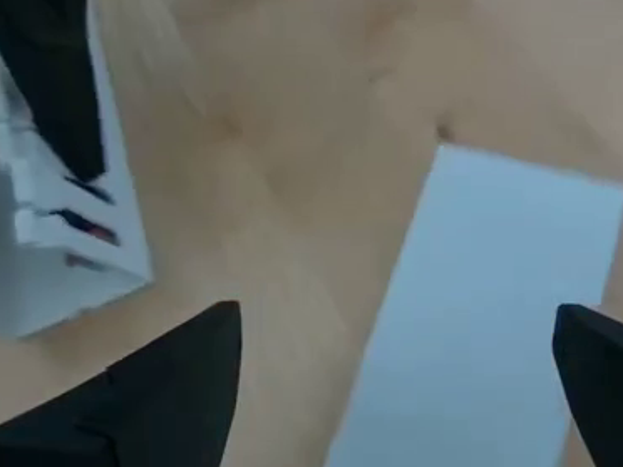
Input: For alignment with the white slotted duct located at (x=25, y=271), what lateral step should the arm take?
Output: 11.7 cm left.
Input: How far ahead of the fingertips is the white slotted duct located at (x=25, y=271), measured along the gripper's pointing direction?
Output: Approximately 7.0 cm.
